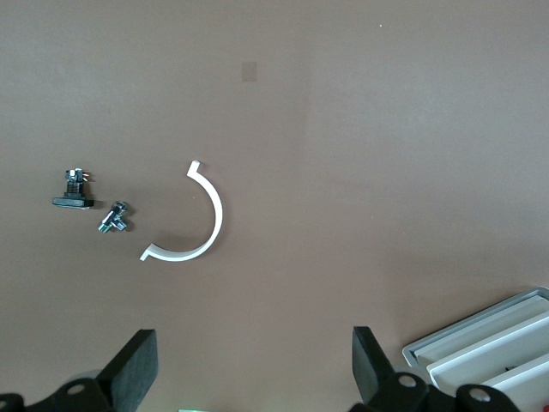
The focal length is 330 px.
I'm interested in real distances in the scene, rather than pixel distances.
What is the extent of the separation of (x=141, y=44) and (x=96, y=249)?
35.3 cm

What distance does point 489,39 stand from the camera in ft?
1.697

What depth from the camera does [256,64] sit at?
0.523 meters

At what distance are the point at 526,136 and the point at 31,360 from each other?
97.8cm

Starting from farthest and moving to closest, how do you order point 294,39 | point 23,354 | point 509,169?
point 23,354 > point 509,169 > point 294,39

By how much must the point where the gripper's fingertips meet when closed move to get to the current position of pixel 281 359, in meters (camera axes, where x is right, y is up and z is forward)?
(0.019, -0.223, 0.468)

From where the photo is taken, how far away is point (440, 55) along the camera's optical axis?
1.712 ft

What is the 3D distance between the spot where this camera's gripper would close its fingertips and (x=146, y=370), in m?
0.052

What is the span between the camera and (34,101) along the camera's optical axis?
1.747 feet

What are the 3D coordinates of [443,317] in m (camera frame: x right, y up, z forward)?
(0.310, -0.201, 0.616)

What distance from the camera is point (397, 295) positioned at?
606mm

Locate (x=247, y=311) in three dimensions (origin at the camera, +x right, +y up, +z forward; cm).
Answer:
(-5.5, -18.6, 61.1)

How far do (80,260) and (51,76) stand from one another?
30.9 cm

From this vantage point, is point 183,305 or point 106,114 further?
point 183,305

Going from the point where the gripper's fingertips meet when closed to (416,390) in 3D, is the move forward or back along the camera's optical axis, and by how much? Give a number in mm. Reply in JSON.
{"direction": "back", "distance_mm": 65}

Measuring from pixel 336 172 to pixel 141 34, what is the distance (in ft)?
1.240

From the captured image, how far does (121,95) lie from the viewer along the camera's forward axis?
531mm

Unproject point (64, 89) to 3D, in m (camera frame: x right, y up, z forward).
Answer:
(-0.341, 0.193, 0.529)

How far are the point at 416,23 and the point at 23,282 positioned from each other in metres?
0.801

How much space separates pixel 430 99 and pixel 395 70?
0.243ft

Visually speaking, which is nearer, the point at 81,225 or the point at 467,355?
the point at 467,355

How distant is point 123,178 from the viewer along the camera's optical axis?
559 millimetres

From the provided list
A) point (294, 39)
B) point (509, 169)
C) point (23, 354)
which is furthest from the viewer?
point (23, 354)

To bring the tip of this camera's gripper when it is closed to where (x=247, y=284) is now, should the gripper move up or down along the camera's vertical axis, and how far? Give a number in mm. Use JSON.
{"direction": "down", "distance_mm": 73}

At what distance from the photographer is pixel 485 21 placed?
0.512m

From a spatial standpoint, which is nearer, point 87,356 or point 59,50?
point 59,50

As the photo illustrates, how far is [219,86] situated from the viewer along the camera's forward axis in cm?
52.9
